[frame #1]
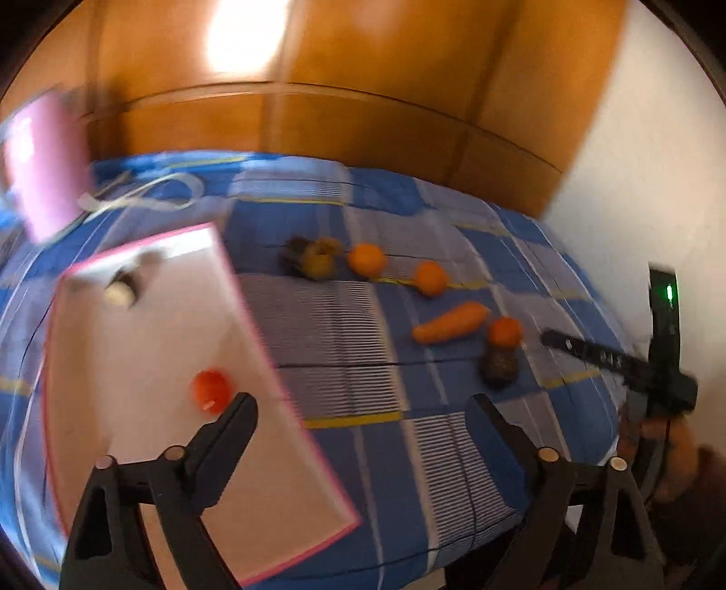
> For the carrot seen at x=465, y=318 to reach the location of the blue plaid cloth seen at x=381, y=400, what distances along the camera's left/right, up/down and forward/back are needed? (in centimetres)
9 to the left / 6 down / 6 back
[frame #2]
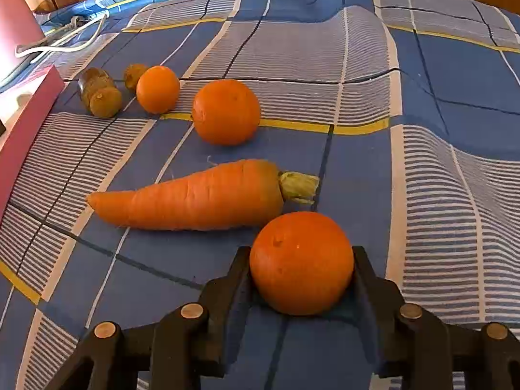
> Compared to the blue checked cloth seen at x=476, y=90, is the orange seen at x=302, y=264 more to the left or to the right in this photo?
left
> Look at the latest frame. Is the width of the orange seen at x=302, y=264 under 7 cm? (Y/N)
Y.
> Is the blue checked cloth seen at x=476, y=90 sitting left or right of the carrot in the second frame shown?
right
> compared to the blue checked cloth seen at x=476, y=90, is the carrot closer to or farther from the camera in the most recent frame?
closer
